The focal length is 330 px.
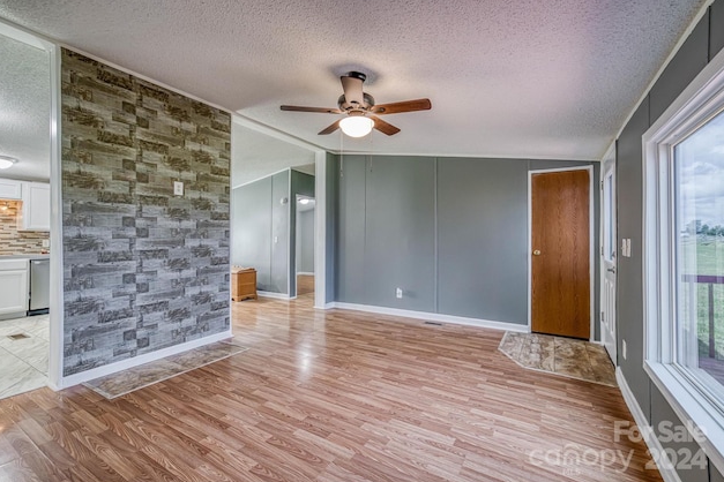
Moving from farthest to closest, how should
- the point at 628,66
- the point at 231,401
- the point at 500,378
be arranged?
the point at 500,378 → the point at 231,401 → the point at 628,66

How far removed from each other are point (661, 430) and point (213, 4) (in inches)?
129

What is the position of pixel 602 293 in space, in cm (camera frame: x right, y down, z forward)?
(270, 59, 367)

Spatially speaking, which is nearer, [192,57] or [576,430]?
[576,430]

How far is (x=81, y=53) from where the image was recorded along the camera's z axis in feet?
8.10

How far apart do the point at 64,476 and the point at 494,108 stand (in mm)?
3605

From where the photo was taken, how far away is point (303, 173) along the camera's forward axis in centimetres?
667

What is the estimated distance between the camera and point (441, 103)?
2775mm

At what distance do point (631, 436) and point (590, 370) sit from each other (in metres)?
1.06

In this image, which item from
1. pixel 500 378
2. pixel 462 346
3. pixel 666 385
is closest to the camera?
pixel 666 385

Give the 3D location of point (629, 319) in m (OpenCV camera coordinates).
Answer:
(1.96, 0.58, 2.38)

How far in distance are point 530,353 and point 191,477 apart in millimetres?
3091

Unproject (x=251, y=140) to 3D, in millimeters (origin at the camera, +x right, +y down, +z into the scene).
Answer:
(-1575, -1434, 4669)

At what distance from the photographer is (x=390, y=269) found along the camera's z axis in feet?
16.4

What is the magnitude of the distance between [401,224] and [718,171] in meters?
3.65

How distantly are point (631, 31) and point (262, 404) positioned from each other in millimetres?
3037

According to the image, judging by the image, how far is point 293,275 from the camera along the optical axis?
635cm

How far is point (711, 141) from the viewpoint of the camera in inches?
57.1

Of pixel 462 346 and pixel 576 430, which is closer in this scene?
pixel 576 430

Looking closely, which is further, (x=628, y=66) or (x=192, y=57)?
(x=192, y=57)

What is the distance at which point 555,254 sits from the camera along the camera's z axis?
3977 mm

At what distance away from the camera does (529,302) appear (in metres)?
4.11

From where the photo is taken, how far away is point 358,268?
5.29m
